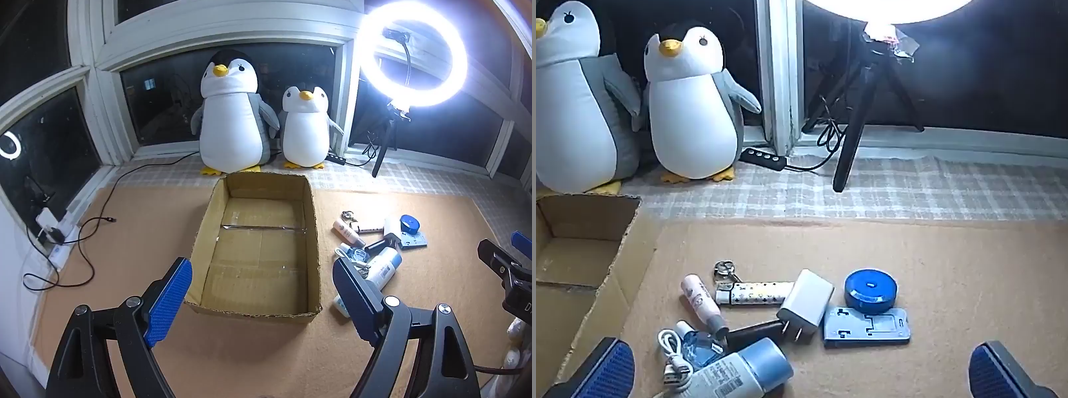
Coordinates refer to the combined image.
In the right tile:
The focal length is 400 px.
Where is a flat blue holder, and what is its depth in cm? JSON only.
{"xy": [865, 327], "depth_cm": 34.4}
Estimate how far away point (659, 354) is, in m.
0.329
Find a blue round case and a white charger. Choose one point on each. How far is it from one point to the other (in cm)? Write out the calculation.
Blue round case: pixel (870, 289), depth: about 36.4 cm
White charger: pixel (805, 298), depth: about 34.3 cm
Gap across the image: about 6.0 cm
Depth gap = 36.4 - 34.3 = 2.1 cm
Straight-line distance = sqrt(gap across the image^2 + depth gap^2) = sqrt(6.0^2 + 2.1^2) = 6.4 cm
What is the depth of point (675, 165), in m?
0.508
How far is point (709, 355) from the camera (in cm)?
31.8
